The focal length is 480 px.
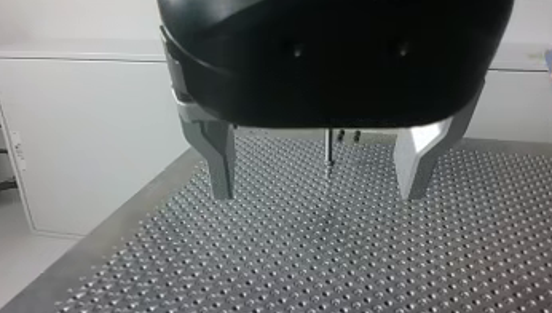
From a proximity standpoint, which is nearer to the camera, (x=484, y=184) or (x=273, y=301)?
(x=273, y=301)

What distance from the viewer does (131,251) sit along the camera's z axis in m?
0.555

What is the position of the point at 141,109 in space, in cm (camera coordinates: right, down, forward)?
(-42.5, -14.8, 153.9)

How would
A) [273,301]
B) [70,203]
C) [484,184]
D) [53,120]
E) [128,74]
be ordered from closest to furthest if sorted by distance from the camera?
[273,301]
[484,184]
[128,74]
[53,120]
[70,203]

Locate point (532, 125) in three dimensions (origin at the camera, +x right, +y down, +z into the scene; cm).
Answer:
(66.4, -8.0, 126.1)

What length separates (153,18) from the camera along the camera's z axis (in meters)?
1.689

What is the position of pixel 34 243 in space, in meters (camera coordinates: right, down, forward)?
(-0.922, 0.332, 1.855)

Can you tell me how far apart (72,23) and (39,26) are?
152mm

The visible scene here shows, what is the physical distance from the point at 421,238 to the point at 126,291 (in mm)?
336

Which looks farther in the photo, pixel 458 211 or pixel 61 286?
pixel 458 211

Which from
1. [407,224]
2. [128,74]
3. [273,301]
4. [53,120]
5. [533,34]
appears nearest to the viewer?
[273,301]

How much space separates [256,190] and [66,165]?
4.050 ft

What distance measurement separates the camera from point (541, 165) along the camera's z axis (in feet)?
2.491

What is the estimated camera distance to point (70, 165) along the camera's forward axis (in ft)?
5.588

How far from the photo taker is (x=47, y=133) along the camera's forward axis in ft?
5.511

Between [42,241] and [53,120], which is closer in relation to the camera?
[53,120]

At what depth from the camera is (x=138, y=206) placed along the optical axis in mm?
659

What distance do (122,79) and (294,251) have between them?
3.740ft

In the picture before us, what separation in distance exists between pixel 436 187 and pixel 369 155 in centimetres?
14.8

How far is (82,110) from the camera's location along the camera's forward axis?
5.257 feet

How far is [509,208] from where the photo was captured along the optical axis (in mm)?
633

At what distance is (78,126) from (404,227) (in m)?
1.331

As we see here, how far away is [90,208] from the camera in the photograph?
1.750 m
